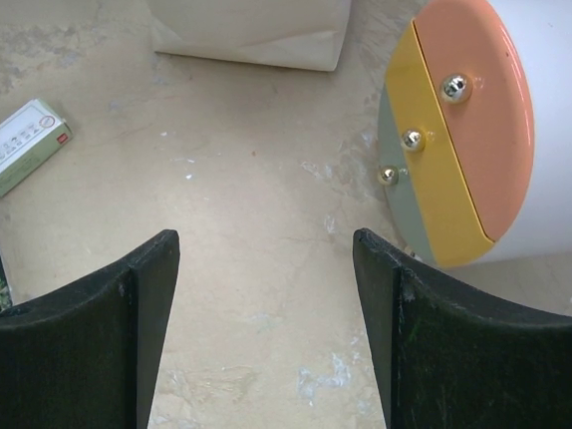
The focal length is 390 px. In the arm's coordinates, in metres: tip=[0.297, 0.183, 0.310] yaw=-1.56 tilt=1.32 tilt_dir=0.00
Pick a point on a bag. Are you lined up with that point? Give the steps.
Bag: pixel (267, 7)
Where the gripper would land if lowered vertically: (260, 325)
Offset right in the picture ~ 0.006 m
Offset up in the picture ~ 0.336 m
Picture right, in the arm's axes = (cos(yaw), sin(yaw)) = (cos(-1.56), sin(-1.56)) = (0.011, -1.000)
Picture up, in the arm's axes = (-sin(yaw), cos(yaw)) = (1.000, 0.011)
Move = offset right * picture right + offset up * picture up = 0.006 * (0.011, -1.000) + 0.336 * (1.000, 0.011) = (0.336, -0.002) m
Target = tip + move = (0.297, 0.183) + (0.336, -0.002) = (0.633, 0.181) m
Distance to move = sqrt(0.336**2 + (-0.002)**2) = 0.336 m
Lined up (within 0.02 m)? 0.336 >= 0.02, so no
